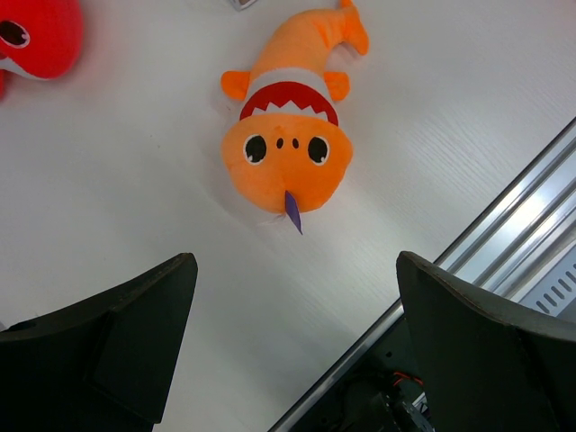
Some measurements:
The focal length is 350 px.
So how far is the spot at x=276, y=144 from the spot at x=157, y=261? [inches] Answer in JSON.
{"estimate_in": 7.9}
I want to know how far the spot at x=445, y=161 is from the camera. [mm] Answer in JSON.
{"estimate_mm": 371}
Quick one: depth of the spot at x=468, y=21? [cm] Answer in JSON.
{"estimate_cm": 36.6}
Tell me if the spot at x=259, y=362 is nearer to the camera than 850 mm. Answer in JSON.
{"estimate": true}
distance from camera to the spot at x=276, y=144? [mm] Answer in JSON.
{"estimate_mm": 282}
